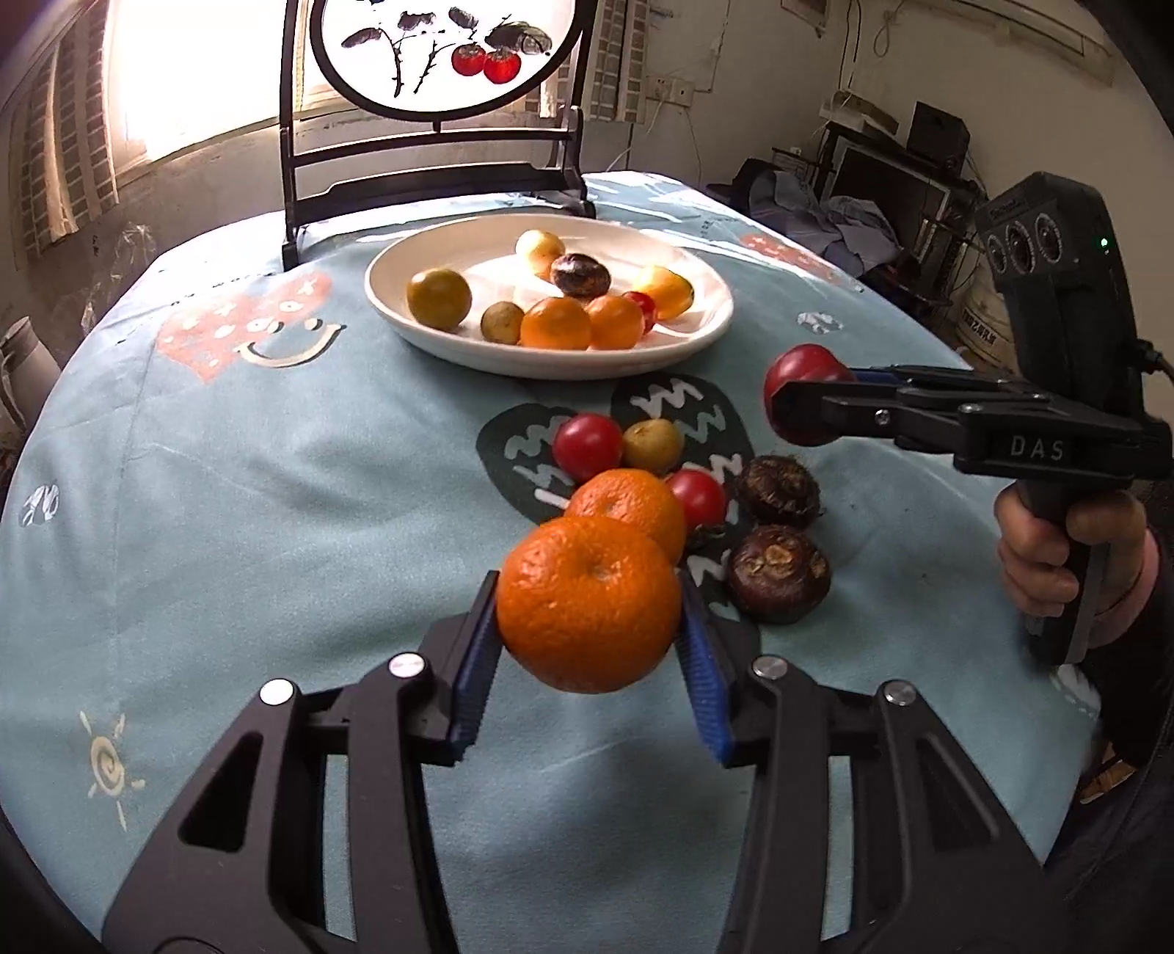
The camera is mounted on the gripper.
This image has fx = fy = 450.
**Question:** Give your best guess for how wide the tangerine at (588,597) is. In inches, please. Leave out the unit.
**Answer:** 1.6

**Question:** Tell me how far into the scene the tangerine at (588,597) sits, measured from the camera. In inches, please. Leave out the unit.
**Answer:** 3.6

**Question:** depth of the white plate
In inches, please. Leave out the unit.
**Answer:** 13.7

